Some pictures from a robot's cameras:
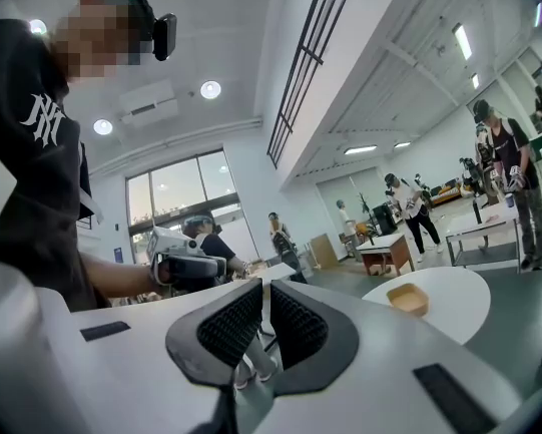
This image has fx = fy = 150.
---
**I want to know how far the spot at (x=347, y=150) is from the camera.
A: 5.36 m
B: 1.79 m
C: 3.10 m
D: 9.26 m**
C

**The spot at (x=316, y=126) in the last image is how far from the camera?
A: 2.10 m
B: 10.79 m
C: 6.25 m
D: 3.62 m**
A

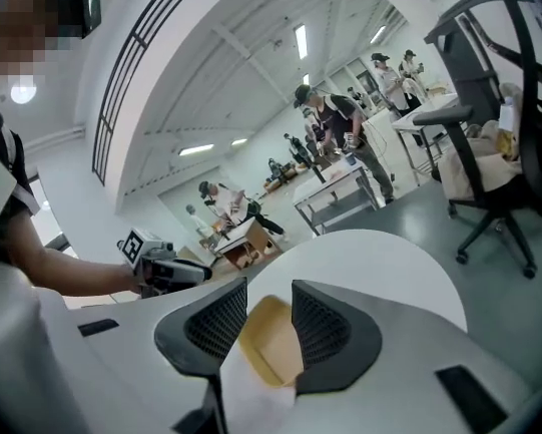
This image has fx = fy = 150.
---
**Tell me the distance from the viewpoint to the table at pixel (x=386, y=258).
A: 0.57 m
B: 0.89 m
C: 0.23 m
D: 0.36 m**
C

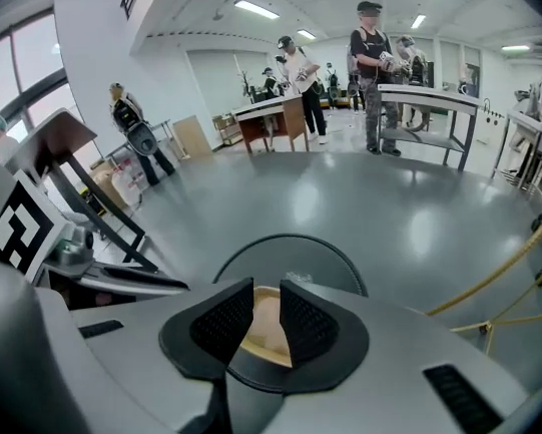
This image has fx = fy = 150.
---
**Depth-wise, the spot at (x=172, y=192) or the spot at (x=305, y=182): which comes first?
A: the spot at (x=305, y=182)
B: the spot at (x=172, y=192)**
A

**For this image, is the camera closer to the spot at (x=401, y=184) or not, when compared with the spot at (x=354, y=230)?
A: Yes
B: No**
B

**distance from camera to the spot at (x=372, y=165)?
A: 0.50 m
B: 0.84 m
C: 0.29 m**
B

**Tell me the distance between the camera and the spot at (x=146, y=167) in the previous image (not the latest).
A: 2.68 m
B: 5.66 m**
A

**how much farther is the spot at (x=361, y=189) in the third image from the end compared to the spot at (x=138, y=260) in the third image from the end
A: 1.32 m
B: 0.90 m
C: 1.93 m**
C

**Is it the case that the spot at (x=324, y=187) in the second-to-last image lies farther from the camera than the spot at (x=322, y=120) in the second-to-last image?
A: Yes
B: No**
B

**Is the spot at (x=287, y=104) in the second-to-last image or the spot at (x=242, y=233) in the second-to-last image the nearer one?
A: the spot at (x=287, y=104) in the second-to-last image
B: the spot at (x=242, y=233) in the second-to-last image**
B

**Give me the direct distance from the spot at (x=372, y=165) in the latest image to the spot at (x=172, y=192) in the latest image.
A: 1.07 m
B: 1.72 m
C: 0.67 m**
B

